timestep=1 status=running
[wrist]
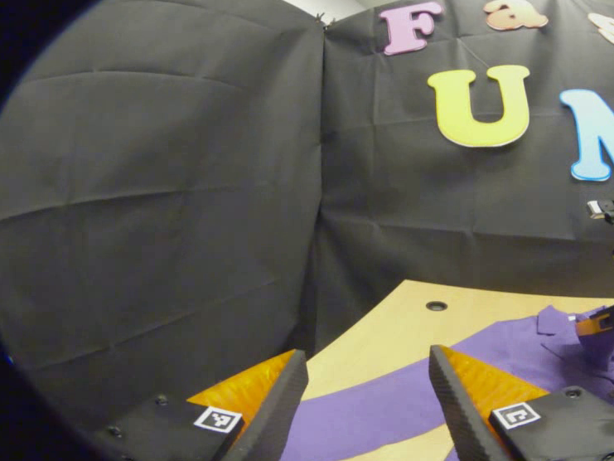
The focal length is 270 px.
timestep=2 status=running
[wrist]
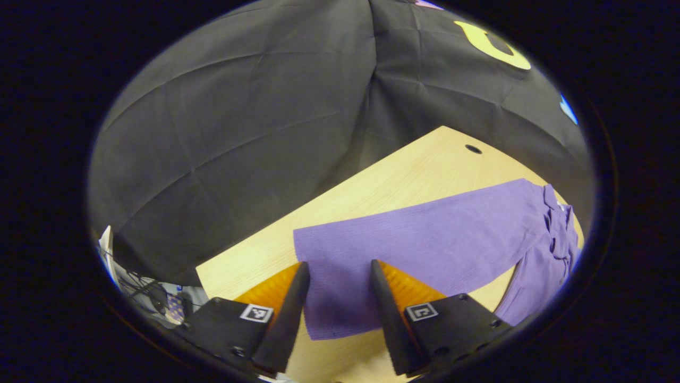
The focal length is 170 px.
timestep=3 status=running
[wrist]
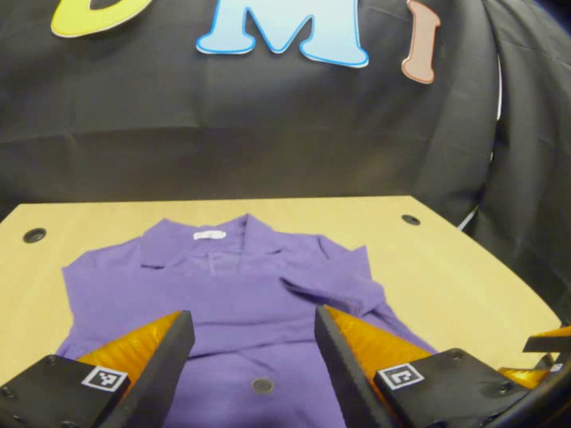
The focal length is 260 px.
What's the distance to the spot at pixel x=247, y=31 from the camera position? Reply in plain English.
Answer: Roughly 0.423 meters.
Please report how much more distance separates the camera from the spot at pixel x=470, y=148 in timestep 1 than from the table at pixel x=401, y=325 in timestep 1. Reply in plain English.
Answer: By about 0.124 meters.
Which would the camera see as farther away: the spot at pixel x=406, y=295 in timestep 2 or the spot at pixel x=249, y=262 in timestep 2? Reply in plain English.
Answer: The spot at pixel x=249, y=262 in timestep 2 lies farther out.
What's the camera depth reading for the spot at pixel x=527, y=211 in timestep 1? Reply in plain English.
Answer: Roughly 0.581 meters from the viewpoint.
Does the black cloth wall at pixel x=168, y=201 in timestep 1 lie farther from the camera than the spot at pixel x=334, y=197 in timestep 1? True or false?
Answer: False
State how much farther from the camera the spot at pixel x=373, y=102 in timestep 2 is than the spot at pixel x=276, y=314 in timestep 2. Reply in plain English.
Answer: by 0.758 meters
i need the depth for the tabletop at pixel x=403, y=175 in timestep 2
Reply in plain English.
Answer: 0.305 meters, roughly.
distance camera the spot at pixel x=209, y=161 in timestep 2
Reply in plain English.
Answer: Close to 0.428 meters.
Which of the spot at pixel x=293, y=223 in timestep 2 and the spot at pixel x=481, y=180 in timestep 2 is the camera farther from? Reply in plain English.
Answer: The more distant is the spot at pixel x=481, y=180 in timestep 2.
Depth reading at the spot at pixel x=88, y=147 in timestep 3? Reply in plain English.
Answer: 0.458 meters or so.
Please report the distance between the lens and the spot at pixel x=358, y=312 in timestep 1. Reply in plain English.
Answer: Around 1.094 meters.
